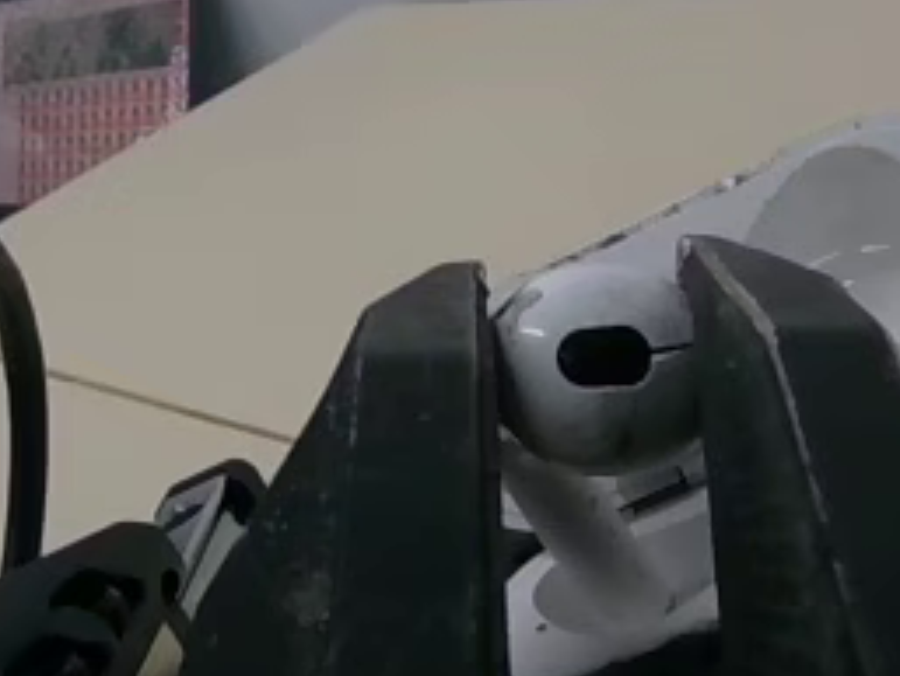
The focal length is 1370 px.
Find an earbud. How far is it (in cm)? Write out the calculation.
Pixel: (597, 376)
Edges: (591, 266), (599, 473)
Apparent span = √((599 − 591)² + (473 − 266)²) = 207 px
Physical span ≈ 1.4 cm
Distance from the camera = focal length × physical span ÷ apparent span = 1370 × 1.4 ÷ 207 = 9.3 cm
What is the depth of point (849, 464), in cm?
7.0
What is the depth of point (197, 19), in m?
1.049
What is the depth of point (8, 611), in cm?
12.6
